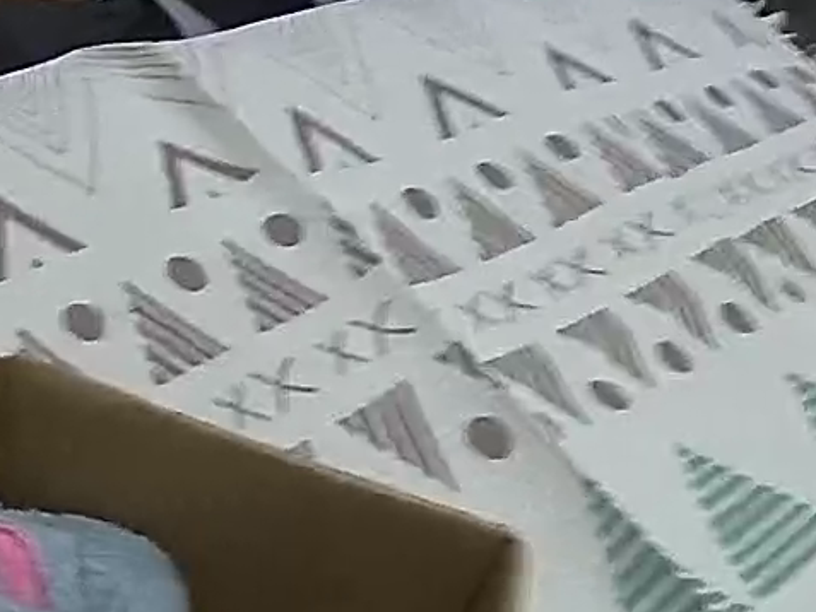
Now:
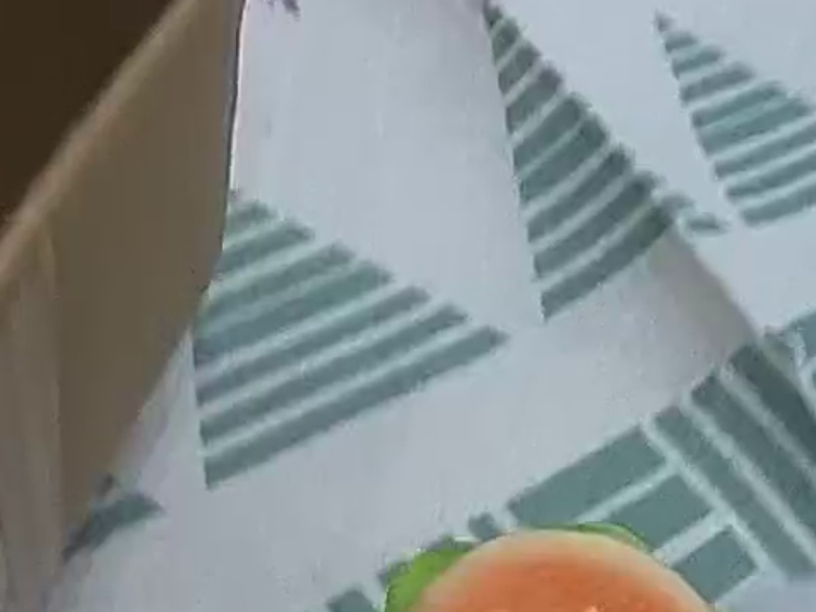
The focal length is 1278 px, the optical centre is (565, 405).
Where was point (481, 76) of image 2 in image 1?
[583, 525]
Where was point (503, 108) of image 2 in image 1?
[603, 549]
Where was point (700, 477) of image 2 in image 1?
out of view
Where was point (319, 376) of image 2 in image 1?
out of view
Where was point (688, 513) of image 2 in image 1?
out of view
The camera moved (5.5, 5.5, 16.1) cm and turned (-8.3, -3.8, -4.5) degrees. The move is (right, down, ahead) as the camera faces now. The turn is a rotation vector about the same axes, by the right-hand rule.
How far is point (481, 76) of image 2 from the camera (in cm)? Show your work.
In image 1: (583, 525)
Lens distortion: too large to triangulate
Depth by eye ≈ 28.3 cm
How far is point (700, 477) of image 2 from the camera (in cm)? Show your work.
In image 1: out of view, so can't triangulate
Depth by eye ≈ 25.7 cm
